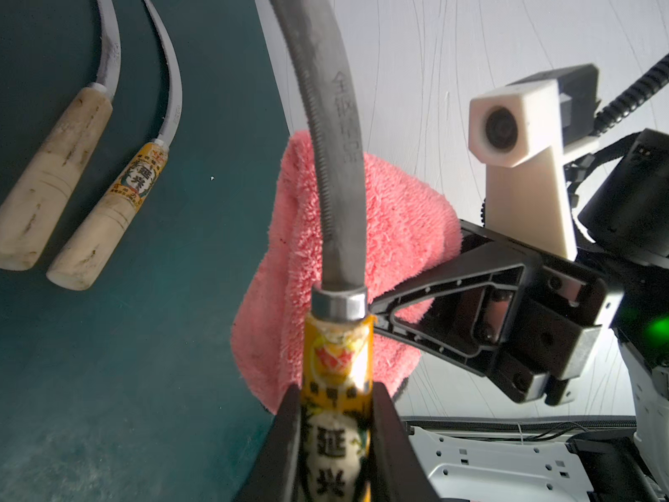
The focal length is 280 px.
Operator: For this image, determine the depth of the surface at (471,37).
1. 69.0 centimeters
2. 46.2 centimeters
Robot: 2.
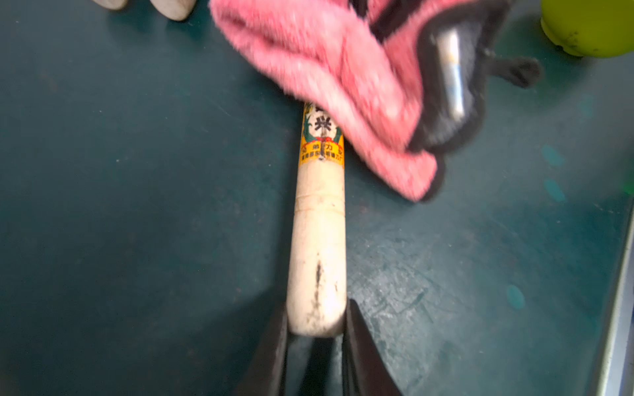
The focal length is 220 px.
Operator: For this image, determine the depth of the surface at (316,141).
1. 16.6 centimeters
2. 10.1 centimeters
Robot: 2.
